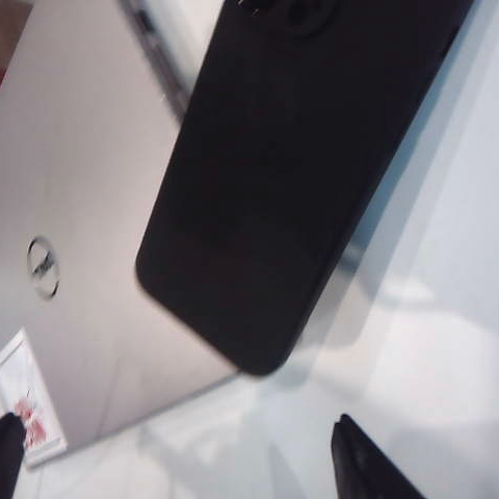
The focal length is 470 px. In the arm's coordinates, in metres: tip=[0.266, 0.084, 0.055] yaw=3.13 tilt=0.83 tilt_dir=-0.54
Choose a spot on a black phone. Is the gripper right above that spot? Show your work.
Black phone: at (312, 87)
Spot straight below the gripper: (402, 321)
Gap right in the picture ≈ -0.030 m
Gap up in the picture ≈ 0.081 m
Picture right, in the arm's axes = (cos(yaw), sin(yaw)) = (cos(3.13), sin(3.13)) = (-1.000, 0.012)
Picture up, in the arm's axes = (-sin(yaw), cos(yaw)) = (-0.012, -1.000)
Move = gap right × picture right + gap up × picture up = -0.030 × (-1.000, 0.012) + 0.081 × (-0.012, -1.000) = (0.029, -0.081) m
New position = tip + move = (0.266, 0.084) + (0.029, -0.081) = (0.295, 0.003) m
Distance to move = √(0.029² + (-0.081)²) = 0.086 m
Lined up (within 0.02 m)? 0.086 ≥ 0.02, so no
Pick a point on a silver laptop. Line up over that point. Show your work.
Silver laptop: at (50, 215)
Spot straight below the gripper: (402, 321)
Gap right in the picture ≈ -0.218 m
Gap up in the picture ≈ 0.022 m
Picture right, in the arm's axes = (cos(yaw), sin(yaw)) = (cos(3.13), sin(3.13)) = (-1.000, 0.012)
Picture up, in the arm's axes = (-sin(yaw), cos(yaw)) = (-0.012, -1.000)
Move = gap right × picture right + gap up × picture up = -0.218 × (-1.000, 0.012) + 0.022 × (-0.012, -1.000) = (0.218, -0.025) m
New position = tip + move = (0.266, 0.084) + (0.218, -0.025) = (0.484, 0.059) m
Distance to move = √(0.218² + (-0.025)²) = 0.219 m
Lined up to begin with (within 0.02 m)? 0.219 ≥ 0.02, so no
